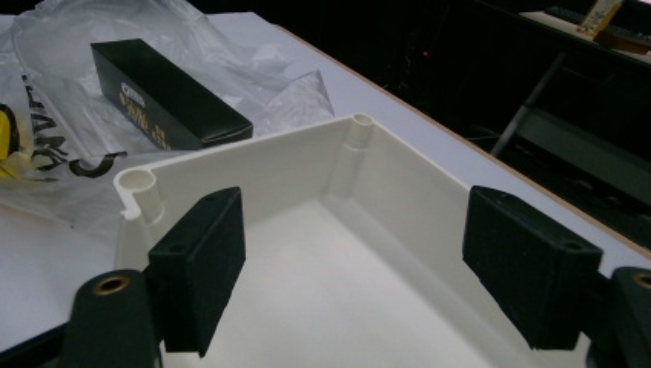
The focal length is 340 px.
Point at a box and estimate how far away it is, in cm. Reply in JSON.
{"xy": [171, 106], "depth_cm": 26.8}
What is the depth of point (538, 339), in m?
0.07
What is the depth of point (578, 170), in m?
1.89
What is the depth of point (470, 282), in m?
0.25
